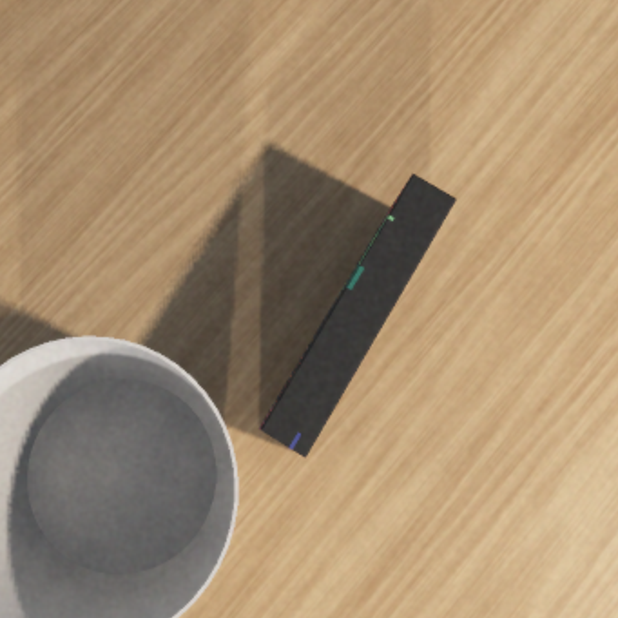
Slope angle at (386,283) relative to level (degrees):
0
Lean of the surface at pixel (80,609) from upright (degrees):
6
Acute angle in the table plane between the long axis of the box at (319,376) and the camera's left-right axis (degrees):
59
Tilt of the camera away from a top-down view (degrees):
7
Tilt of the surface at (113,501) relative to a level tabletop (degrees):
0
